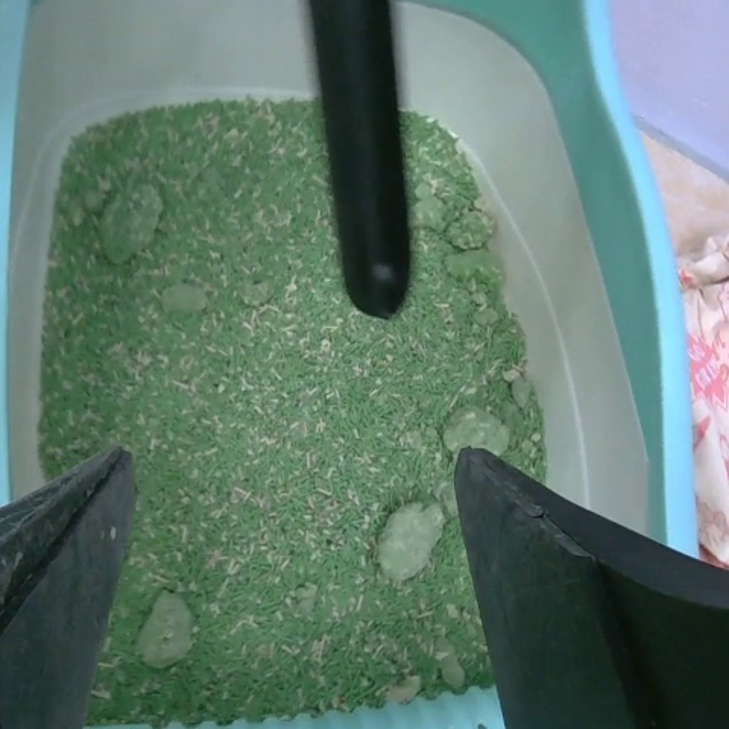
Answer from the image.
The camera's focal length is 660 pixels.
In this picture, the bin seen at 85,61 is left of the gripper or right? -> left
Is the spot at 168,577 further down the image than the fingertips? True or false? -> True
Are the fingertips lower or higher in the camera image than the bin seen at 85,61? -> Lower
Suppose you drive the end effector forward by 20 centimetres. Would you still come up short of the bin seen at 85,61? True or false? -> True
